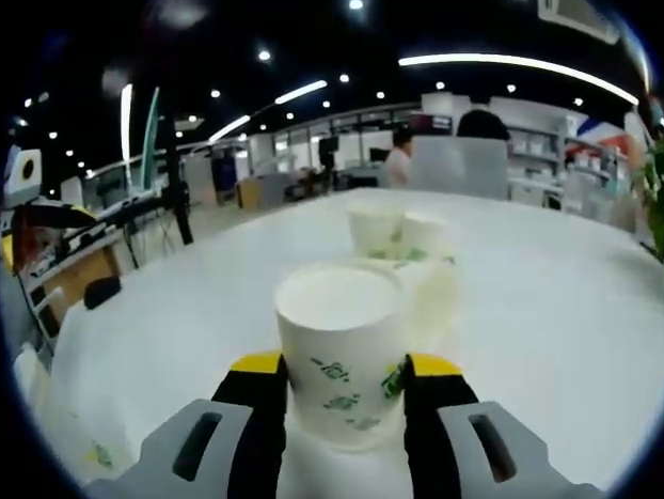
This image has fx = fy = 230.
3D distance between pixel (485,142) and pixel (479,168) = 12 centimetres
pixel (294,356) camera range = 8 centimetres
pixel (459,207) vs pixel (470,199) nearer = pixel (459,207)
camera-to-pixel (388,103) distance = 465 centimetres
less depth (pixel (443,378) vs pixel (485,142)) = pixel (443,378)
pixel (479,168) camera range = 74 centimetres
